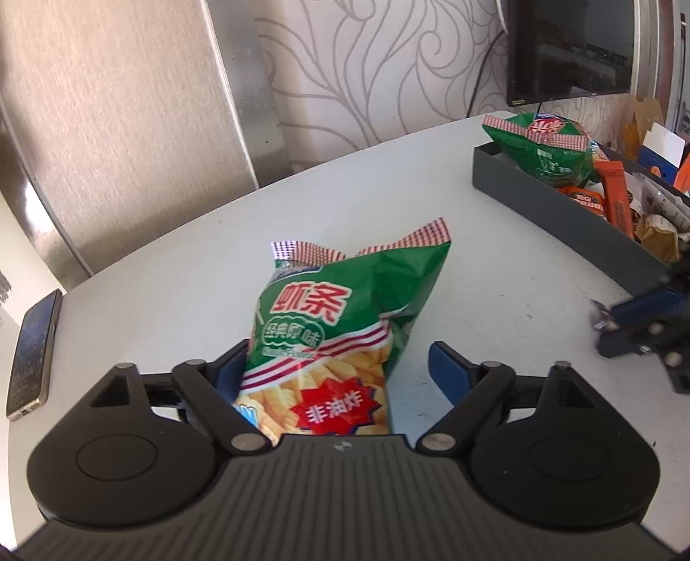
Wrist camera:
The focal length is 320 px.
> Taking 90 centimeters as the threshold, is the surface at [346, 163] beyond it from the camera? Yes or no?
No
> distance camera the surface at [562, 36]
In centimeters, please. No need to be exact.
45 centimeters
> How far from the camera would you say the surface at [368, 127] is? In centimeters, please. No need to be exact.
51 centimeters
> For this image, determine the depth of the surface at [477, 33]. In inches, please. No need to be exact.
19 inches
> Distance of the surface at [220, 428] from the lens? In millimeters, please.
63 millimeters
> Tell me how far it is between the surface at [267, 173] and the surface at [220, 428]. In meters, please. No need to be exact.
0.40 meters
